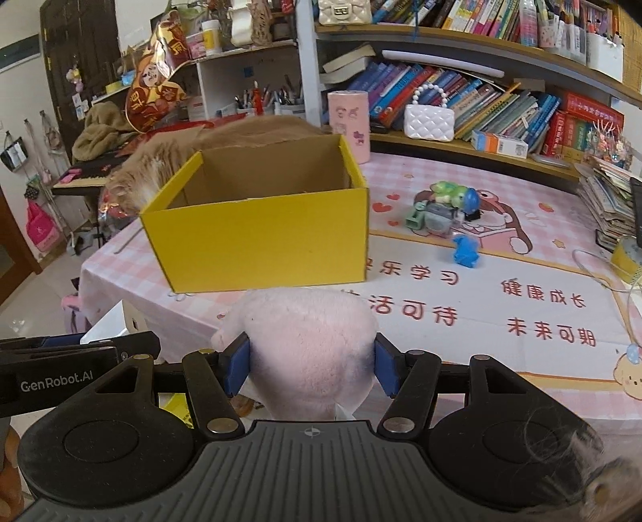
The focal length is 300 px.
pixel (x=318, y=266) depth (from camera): 32 centimetres
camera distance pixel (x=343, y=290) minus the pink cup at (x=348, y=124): -24 centimetres
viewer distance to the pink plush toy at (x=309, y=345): 12 centimetres
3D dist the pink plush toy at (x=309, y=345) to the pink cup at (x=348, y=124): 57 centimetres
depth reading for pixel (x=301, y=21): 54 centimetres
